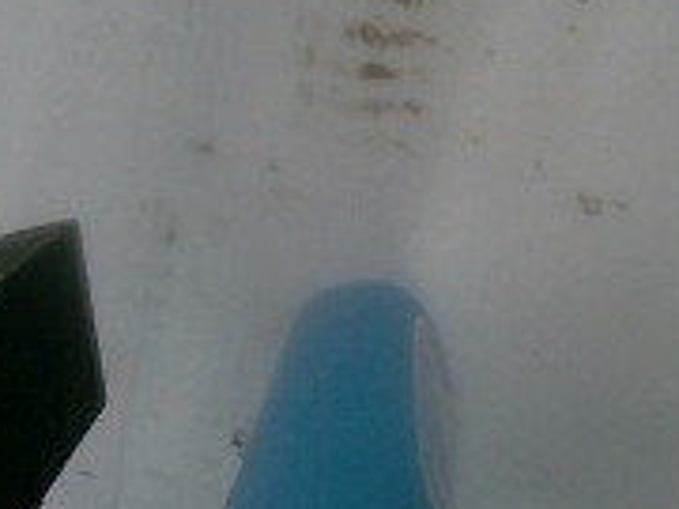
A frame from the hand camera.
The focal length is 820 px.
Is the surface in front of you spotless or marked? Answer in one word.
Marked
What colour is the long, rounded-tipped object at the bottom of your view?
Blue
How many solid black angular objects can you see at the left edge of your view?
There is one.
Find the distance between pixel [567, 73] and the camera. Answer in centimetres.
24.9 cm
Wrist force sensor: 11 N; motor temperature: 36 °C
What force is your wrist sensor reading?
11 N
